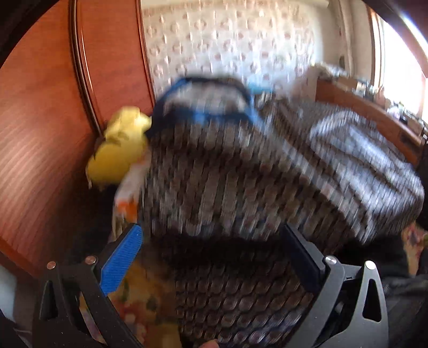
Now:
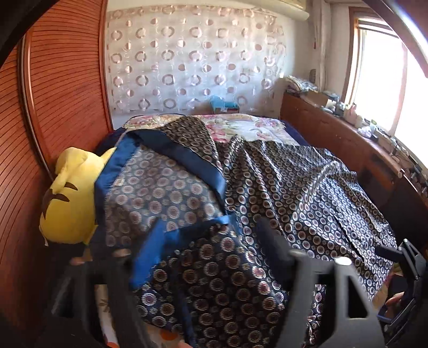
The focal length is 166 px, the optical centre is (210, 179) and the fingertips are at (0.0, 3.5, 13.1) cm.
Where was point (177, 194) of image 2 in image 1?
[218, 97]
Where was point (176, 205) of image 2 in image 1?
[217, 103]
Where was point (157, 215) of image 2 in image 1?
[202, 105]
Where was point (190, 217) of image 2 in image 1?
[226, 111]
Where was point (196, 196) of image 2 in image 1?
[232, 99]
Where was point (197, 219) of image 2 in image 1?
[231, 112]
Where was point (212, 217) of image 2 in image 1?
[242, 112]
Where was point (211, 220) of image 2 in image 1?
[242, 114]
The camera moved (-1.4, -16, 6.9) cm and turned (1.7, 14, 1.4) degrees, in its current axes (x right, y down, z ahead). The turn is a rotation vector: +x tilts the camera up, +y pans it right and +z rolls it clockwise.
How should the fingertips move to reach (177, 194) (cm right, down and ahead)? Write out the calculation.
Same point in image 1: (218, 97)
Lens distortion: too large to triangulate
Depth ≈ 20.5 cm
Right of the camera = (x − centre x) × depth / focal length = (177 − 210) × 20.5 / 166 = -4.1 cm
Down from the camera = (y − centre y) × depth / focal length = (194 − 179) × 20.5 / 166 = 1.9 cm
From the fingertips = (right, down, depth) − fingertips = (-4.1, 1.9, 20.5) − (0.0, 3.5, 13.1) = (-4.1, -1.6, 7.4) cm
Would the fingertips close on that exact spot? no
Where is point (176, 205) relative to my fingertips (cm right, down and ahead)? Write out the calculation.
Same point in image 1: (217, 103)
Lens distortion: too large to triangulate
Depth ≈ 20.0 cm
Right of the camera = (x − centre x) × depth / focal length = (176 − 210) × 20.0 / 166 = -4.1 cm
Down from the camera = (y − centre y) × depth / focal length = (205 − 179) × 20.0 / 166 = 3.1 cm
From the fingertips = (right, down, depth) − fingertips = (-4.1, 3.1, 20.0) − (0.0, 3.5, 13.1) = (-4.1, -0.4, 6.9) cm
Would the fingertips close on that exact spot? no
